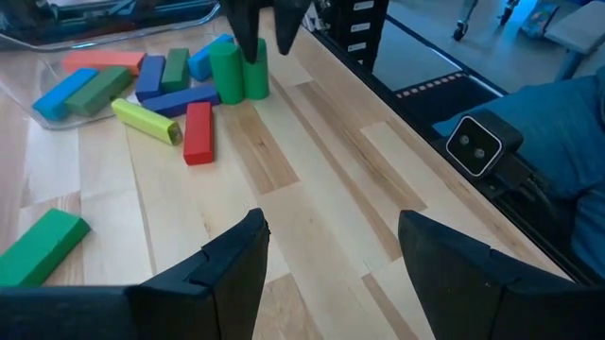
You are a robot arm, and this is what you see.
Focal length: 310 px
Q1. Which way should you move, and how far in each direction, so you point directly at the green cylinder block at <225, 53>?
A) 3.5 inches to the right, 2.5 inches down B) 3.5 inches to the left, 2.5 inches down C) 3.5 inches to the right, 2.5 inches up D) 3.5 inches to the left, 2.5 inches up
A1. D) 3.5 inches to the left, 2.5 inches up

Q2. Along the approach direction, how far must the gripper still advance to reach the green cylinder block at <225, 53>?
A) 8.9 inches B) 3.2 inches C) 5.3 inches D) 1.9 inches
A2. A) 8.9 inches

Q3. Does the extended centerline of the gripper come within 2 inches of the red bar at <198, 150>?
A) No B) Yes
A3. A) No

Q4. From where this photo was taken, how far away is the red bar at <198, 150>?
A) 10.9 inches B) 16.8 inches
A4. A) 10.9 inches

